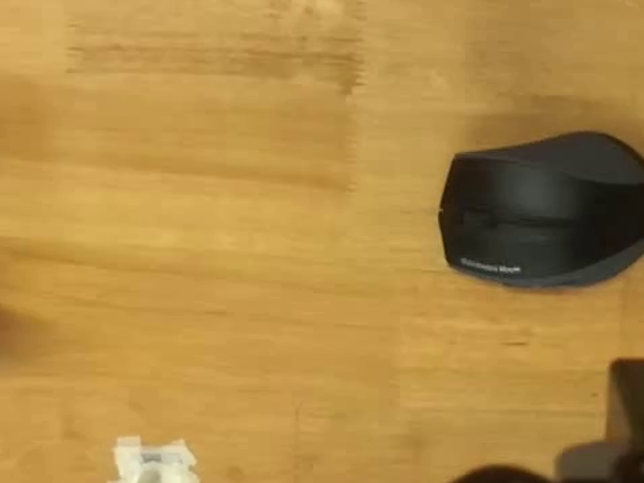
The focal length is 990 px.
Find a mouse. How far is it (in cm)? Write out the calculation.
Pixel: (552, 201)
Endpoints: (539, 140), (566, 286)
Size in pixels = sqrt((566 - 539)^2 + (286 - 140)^2) = 148 px
Physical size: about 6.7 cm
Depth = focal length * physical size / size in pixels = 990 * 6.7 / 148 = 44.8 cm
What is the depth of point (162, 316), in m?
0.49
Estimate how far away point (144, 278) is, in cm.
48.6
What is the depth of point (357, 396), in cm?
50.0
